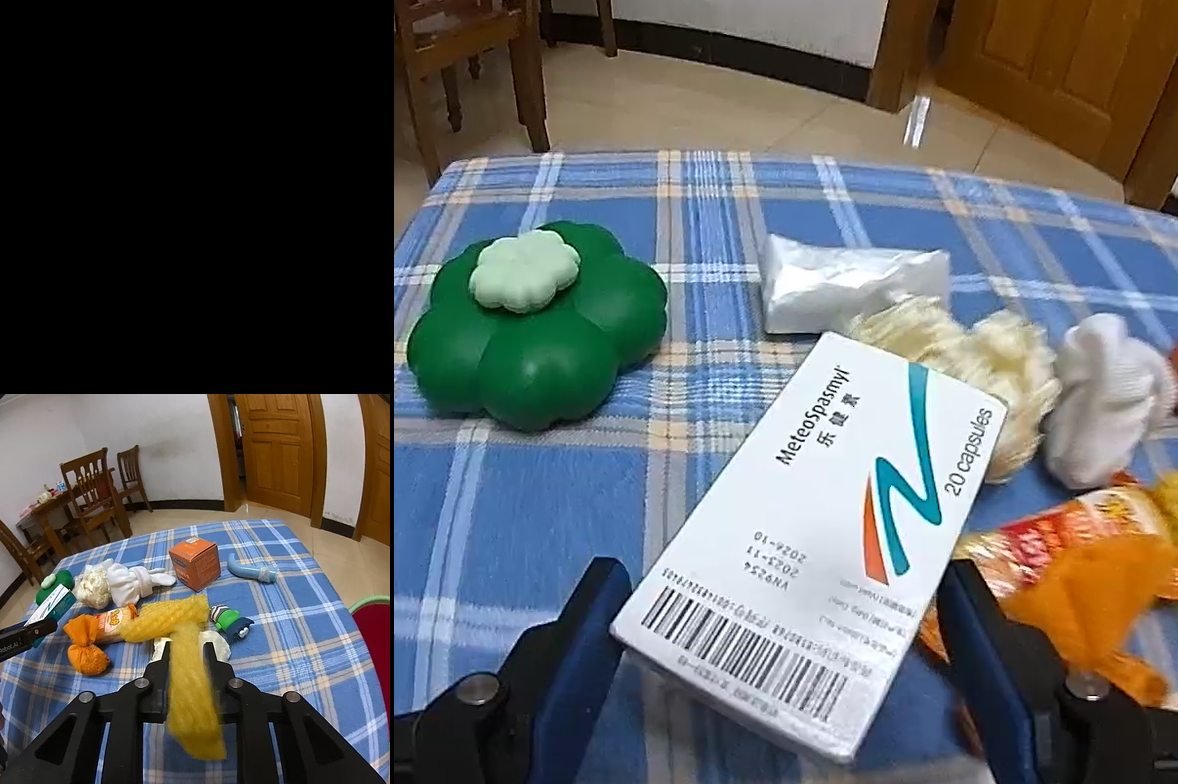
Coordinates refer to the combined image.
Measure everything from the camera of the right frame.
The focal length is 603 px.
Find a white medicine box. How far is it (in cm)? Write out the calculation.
Position in the image: (827, 541)
Edge pixels: (716, 480), (934, 595)
Span in the image = sqrt((934 - 716)^2 + (595 - 480)^2) = 246 px
Actual span ≈ 4.8 cm
Distance from the camera = focal length * actual span / span in the image = 603 * 4.8 / 246 = 11.8 cm
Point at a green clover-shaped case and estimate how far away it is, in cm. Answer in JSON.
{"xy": [534, 336], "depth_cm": 18.0}
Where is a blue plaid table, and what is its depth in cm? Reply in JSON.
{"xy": [426, 512], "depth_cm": 16.3}
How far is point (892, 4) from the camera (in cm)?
146.4
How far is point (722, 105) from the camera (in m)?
1.621
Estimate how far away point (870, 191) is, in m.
0.308
